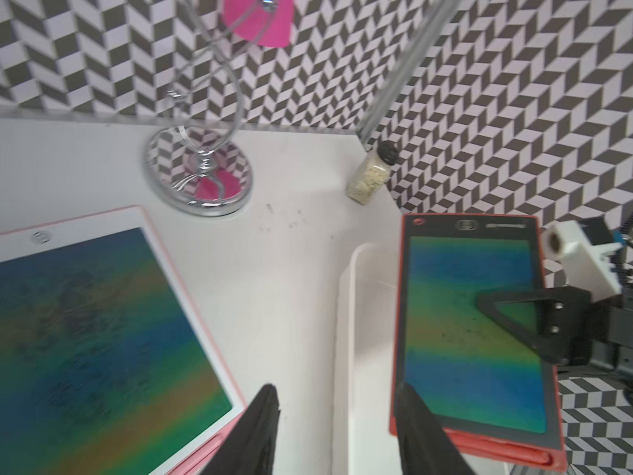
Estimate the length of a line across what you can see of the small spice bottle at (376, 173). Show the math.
Physical span ~ 5.6 cm
Edge pixels: (361, 163), (386, 180)
Span in the image = sqrt((386 - 361)**2 + (180 - 163)**2) = 30 px
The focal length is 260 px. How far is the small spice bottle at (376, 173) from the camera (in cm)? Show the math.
Distance from the camera = focal length * physical span / span in the image = 260 * 5.6 / 30 = 48.5 cm
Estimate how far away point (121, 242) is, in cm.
30.9
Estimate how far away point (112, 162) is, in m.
0.35
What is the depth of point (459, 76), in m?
0.52
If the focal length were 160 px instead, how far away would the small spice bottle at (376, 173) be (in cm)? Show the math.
Distance from the camera = focal length * physical span / span in the image = 160 * 5.6 / 30 = 29.9 cm
